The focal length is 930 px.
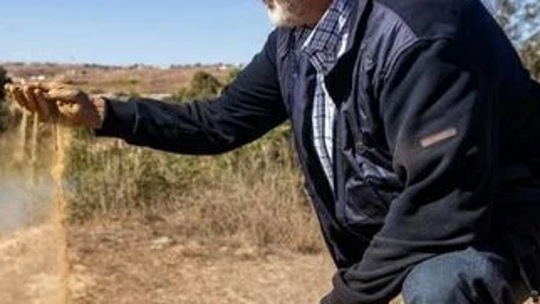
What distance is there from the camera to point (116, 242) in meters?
7.94

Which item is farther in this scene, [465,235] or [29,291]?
[29,291]

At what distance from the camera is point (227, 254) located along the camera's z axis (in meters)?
7.66

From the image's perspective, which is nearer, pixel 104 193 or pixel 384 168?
pixel 384 168

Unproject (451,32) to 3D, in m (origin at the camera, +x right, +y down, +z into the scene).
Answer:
(0.35, -0.23, 1.87)

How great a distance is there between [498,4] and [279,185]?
5145 mm

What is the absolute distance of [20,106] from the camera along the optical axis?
2802 mm

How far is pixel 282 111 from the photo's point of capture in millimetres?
2751

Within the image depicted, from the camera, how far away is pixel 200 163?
1024cm

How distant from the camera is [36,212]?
8.46 m

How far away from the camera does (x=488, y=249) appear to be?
1930 mm

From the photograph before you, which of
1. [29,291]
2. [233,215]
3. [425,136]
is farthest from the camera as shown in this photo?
[233,215]

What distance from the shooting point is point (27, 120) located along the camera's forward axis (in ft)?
11.7

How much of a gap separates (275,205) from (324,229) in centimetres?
624

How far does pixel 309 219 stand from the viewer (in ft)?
27.6

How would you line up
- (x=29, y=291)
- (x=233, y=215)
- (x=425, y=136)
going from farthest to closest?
(x=233, y=215) → (x=29, y=291) → (x=425, y=136)

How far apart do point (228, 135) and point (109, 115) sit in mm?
356

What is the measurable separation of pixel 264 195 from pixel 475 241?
22.6 feet

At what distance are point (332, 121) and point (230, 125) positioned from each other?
683 mm

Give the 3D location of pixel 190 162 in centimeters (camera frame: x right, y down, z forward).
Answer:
(-88, 11, 1026)

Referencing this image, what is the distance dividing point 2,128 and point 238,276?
748 centimetres

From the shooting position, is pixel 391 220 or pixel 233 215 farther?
pixel 233 215

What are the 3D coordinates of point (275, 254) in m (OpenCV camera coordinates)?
(0.05, 0.85, 7.76)
